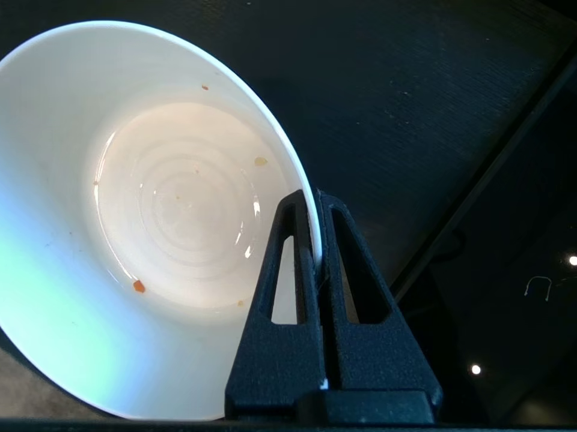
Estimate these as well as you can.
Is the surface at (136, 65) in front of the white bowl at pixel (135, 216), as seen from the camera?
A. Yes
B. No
A. Yes
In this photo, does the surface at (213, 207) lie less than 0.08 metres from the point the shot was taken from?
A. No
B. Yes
A. No
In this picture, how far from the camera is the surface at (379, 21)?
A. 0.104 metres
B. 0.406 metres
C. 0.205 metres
C. 0.205 metres
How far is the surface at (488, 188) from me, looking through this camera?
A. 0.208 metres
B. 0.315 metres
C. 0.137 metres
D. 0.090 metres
A. 0.208 metres
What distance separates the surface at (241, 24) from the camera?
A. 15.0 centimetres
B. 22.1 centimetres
B. 22.1 centimetres
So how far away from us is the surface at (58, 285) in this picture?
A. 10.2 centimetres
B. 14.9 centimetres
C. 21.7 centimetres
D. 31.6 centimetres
B. 14.9 centimetres
